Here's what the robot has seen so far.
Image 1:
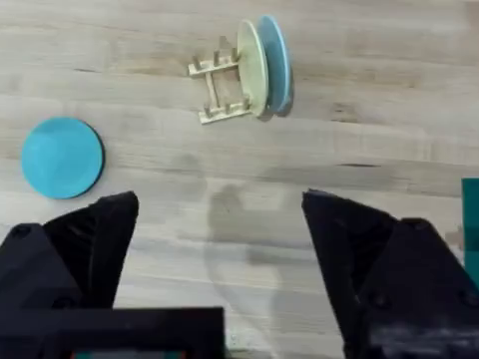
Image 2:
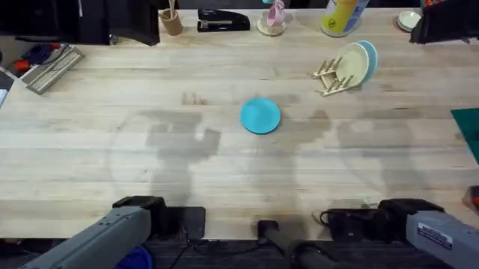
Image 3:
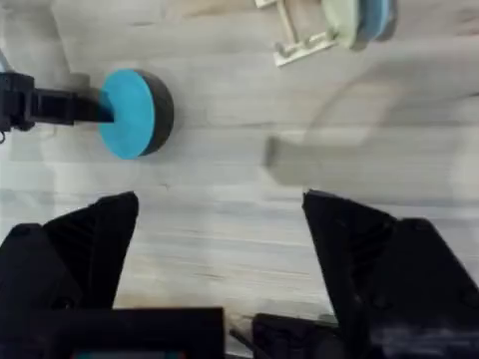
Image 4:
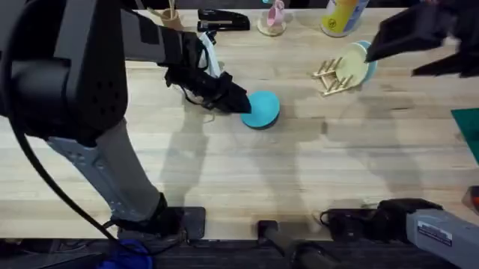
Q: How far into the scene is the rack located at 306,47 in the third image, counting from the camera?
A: 40 cm.
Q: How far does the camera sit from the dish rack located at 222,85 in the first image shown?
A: 51 cm.
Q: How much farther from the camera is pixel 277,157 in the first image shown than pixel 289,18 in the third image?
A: 10 cm.
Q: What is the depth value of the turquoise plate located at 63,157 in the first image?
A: 50 cm.
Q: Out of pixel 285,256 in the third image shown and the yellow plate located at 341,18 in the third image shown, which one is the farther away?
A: Pixel 285,256 in the third image shown.
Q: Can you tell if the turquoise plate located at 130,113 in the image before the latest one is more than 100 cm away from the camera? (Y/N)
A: N.
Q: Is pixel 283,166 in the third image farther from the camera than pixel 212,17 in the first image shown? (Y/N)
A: N.
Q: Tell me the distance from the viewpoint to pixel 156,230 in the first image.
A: 50 cm.
